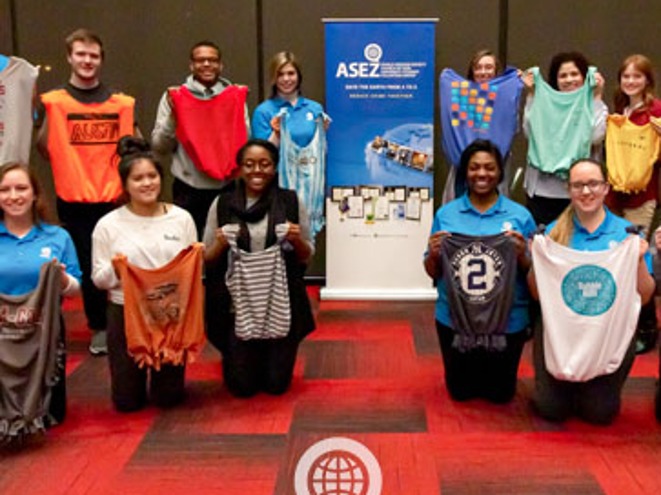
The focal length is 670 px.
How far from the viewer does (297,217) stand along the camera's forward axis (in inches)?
124

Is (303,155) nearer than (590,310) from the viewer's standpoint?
No

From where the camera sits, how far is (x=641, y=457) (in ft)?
8.32

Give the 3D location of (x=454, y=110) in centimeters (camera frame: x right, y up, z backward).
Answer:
(77, 85, -404)

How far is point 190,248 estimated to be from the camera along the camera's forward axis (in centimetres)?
289

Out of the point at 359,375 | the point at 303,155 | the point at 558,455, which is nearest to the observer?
the point at 558,455

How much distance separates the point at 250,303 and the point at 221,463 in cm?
74

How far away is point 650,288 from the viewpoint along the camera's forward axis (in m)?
2.63

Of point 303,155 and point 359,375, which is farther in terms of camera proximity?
point 303,155

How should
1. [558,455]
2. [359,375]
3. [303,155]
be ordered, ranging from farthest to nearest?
[303,155], [359,375], [558,455]

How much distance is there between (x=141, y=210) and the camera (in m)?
3.04

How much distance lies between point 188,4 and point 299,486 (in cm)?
397

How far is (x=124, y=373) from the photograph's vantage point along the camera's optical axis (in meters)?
3.05

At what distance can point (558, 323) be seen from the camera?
270cm

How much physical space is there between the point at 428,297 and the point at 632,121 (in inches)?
77.7

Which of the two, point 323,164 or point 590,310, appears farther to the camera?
point 323,164

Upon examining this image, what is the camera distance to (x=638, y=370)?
343 cm

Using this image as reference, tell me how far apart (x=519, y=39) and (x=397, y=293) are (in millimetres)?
2164

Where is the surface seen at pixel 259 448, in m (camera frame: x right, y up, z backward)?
(-0.27, -0.79, -2.72)

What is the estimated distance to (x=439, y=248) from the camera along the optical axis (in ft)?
9.58

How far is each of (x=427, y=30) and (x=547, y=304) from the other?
255 centimetres

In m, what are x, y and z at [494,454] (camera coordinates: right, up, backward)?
(0.64, -0.79, -2.60)

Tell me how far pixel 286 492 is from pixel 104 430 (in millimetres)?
968
